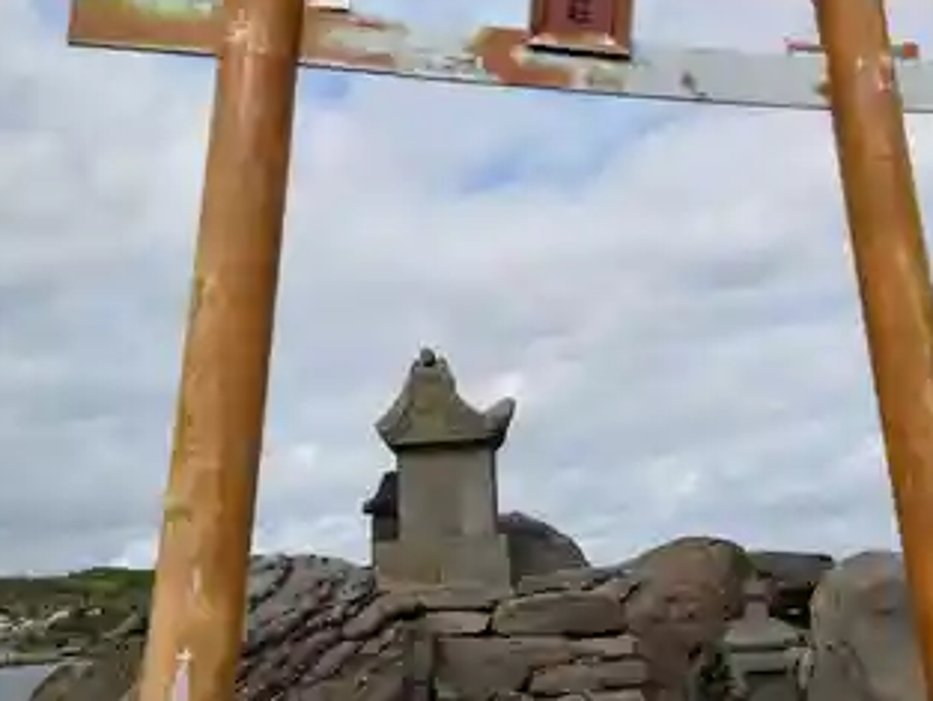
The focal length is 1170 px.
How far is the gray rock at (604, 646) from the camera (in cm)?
638.3
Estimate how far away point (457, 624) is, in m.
6.48
